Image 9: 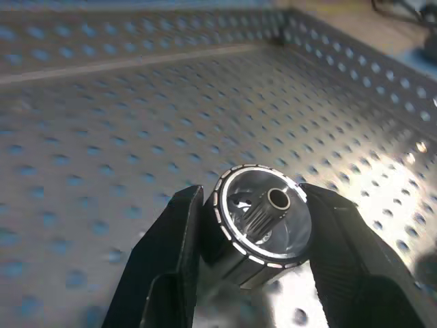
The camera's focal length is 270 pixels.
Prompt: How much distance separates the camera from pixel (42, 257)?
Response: Depth: 9.8 centimeters.

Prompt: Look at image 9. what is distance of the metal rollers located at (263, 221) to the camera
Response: Roughly 8.8 centimeters from the viewpoint.

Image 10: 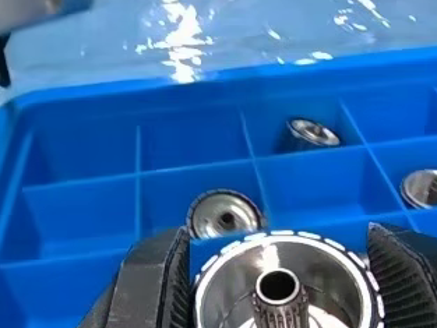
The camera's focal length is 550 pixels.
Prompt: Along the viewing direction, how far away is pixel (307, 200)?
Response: Around 25.0 centimeters.

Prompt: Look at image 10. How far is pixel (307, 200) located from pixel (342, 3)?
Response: It's about 31.7 centimeters.

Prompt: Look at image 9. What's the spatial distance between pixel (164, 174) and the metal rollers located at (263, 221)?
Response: Straight line: 6.7 centimeters.

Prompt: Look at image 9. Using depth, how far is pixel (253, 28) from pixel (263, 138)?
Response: About 15.5 centimeters.

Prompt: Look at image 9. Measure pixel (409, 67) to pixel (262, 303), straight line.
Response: That's roughly 23.5 centimeters.

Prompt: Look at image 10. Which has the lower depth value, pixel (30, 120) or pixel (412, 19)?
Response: Pixel (30, 120), by the look of it.

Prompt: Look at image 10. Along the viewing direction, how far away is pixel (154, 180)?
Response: 23.4 centimeters from the camera.

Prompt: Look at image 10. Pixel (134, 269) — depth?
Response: Roughly 8.0 centimeters.

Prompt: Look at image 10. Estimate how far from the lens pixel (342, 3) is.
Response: Roughly 51.1 centimeters.

